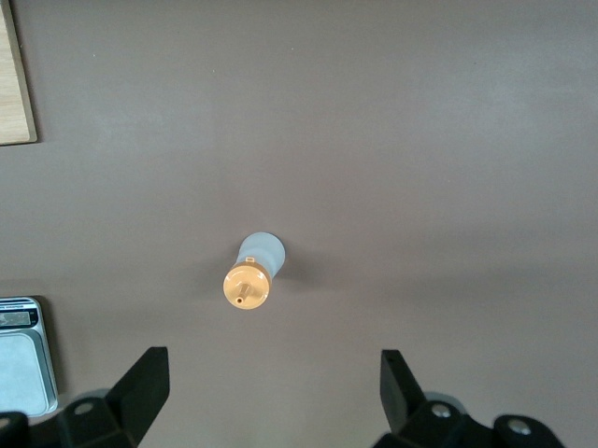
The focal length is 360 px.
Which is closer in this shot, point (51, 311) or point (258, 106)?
point (258, 106)

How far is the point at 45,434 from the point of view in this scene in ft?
0.332

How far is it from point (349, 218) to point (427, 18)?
307 mm

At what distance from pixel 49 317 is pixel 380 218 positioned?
566mm

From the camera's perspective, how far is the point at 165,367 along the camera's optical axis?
0.502ft

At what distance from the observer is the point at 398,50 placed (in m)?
0.516

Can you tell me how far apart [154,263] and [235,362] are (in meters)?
0.211

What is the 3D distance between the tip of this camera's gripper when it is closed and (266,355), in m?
0.465

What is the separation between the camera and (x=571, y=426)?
23.96 inches

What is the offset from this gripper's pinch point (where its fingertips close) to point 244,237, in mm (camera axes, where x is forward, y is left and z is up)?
(402, 78, 41)

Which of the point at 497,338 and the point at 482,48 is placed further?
the point at 497,338

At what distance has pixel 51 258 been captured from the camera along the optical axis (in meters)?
0.579

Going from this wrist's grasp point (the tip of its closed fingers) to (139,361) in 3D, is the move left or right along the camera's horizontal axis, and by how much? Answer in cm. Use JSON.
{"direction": "left", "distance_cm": 5.0}

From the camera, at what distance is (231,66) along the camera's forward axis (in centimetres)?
52.4

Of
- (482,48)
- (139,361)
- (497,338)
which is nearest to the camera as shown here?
(139,361)

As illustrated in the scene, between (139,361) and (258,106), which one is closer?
(139,361)

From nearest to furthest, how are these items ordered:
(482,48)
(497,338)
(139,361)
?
1. (139,361)
2. (482,48)
3. (497,338)

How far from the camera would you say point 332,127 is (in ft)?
1.758

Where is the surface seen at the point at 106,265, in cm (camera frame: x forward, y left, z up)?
(57.9, 31.3, -6.5)

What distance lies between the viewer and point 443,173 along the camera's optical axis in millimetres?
543

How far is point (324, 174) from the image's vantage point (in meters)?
0.547

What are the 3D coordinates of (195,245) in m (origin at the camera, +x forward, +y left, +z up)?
(0.570, 0.167, -0.032)

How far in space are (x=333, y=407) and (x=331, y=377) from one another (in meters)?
0.056

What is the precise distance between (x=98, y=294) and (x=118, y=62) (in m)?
0.365

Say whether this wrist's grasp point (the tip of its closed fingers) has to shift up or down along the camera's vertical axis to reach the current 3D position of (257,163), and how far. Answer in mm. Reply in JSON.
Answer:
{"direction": "up", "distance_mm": 153}

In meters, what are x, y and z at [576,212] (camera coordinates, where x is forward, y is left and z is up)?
(0.549, -0.422, 0.020)

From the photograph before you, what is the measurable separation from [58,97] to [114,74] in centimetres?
9.4
